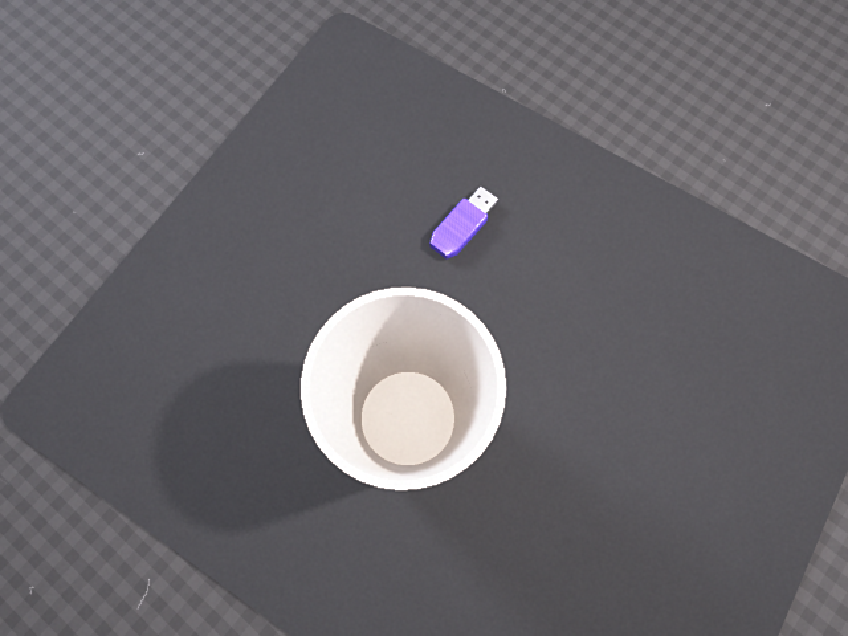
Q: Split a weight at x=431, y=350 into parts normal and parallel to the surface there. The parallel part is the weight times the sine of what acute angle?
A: About 83°
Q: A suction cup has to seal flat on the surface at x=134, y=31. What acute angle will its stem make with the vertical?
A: About 0°
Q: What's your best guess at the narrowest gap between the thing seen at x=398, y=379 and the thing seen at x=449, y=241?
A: About 0.06m
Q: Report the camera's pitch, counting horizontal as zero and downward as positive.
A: About 73°
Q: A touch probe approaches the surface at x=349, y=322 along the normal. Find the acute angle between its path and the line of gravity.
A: About 82°
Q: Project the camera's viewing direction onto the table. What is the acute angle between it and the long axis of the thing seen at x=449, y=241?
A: About 38°
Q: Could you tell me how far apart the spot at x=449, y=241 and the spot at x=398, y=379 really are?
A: About 0.08m
